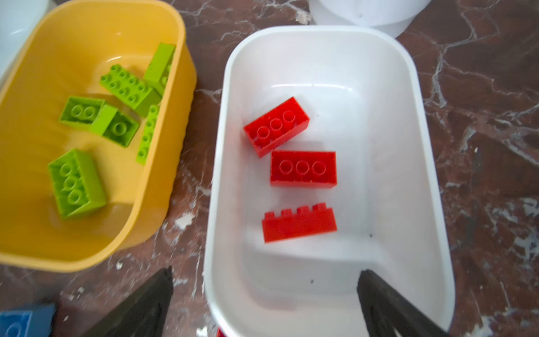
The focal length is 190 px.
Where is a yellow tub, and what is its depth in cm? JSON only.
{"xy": [43, 58], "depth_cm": 20.2}
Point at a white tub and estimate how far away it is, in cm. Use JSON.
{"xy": [379, 131], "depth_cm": 19.8}
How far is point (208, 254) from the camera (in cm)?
13.2
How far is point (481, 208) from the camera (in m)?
0.192
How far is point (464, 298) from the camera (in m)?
0.174
